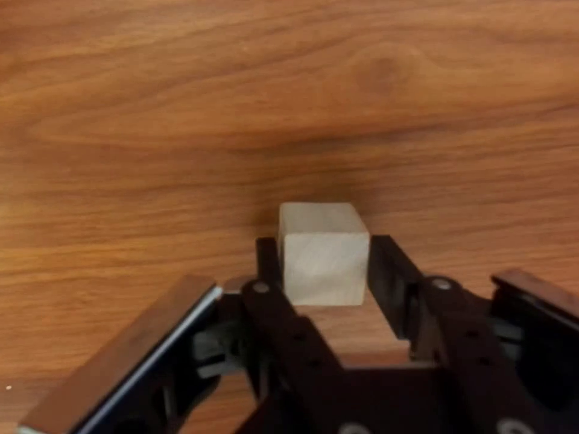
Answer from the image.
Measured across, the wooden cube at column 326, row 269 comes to 0.030 metres.
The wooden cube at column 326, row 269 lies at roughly 0.148 metres from the camera.
